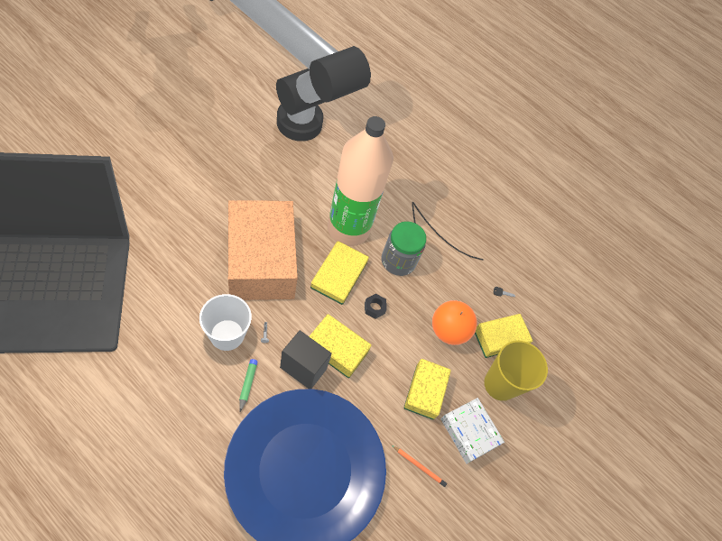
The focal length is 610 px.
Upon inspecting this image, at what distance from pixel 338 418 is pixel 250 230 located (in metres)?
0.369

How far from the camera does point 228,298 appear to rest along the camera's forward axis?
105.0 centimetres

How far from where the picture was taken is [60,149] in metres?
1.223

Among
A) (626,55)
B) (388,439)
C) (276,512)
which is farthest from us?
(626,55)

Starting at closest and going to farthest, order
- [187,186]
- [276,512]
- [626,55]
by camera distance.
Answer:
[276,512] → [187,186] → [626,55]

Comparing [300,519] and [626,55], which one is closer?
[300,519]

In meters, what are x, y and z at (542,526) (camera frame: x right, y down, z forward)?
(0.304, 0.428, 1.021)

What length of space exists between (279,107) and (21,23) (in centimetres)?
61.5

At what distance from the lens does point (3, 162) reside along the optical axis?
96.2cm

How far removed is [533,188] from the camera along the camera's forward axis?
1.369m

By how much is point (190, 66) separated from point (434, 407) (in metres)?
0.925

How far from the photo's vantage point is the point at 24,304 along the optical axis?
1049 millimetres

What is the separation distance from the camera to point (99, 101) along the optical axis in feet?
4.247

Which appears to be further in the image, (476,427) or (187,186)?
(187,186)

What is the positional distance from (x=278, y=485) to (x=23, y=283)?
22.25 inches

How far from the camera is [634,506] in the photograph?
41.81 inches

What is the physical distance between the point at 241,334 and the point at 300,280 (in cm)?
19.5

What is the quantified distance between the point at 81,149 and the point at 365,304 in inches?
25.78

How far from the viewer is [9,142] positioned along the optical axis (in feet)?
3.977

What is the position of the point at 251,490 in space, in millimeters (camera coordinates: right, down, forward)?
(-174, 348, 968)

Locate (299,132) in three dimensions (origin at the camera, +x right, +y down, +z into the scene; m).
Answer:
(-0.131, -0.295, 1.299)

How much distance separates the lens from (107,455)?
3.173 feet

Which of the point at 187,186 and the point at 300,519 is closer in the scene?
the point at 300,519
